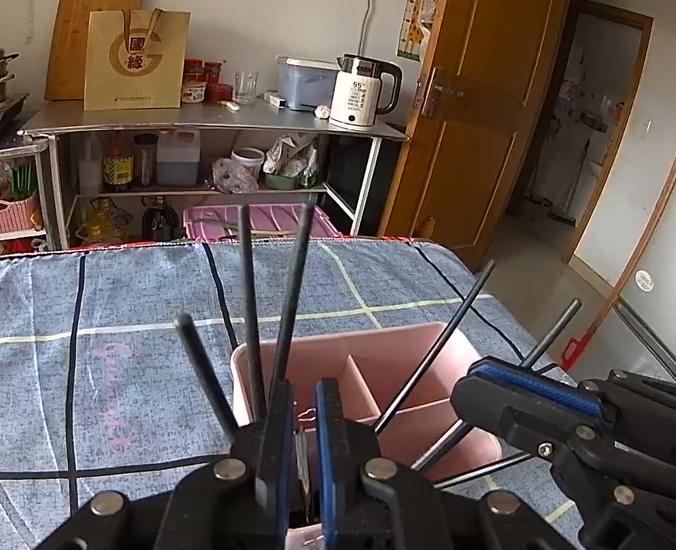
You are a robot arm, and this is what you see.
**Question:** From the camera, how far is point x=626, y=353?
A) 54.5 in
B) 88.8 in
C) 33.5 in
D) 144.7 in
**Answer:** C

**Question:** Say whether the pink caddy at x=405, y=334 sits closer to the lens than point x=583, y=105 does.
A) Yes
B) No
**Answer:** A

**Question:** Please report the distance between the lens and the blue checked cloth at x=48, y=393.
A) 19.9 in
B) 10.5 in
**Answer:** B

